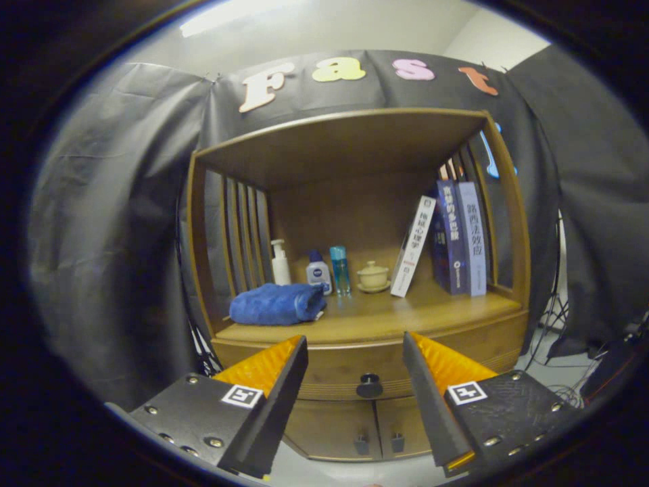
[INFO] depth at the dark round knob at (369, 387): 23 centimeters
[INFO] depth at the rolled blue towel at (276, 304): 37 centimeters
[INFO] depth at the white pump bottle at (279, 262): 57 centimeters
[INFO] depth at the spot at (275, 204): 67 centimeters
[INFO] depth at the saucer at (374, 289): 51 centimeters
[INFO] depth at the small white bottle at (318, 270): 57 centimeters
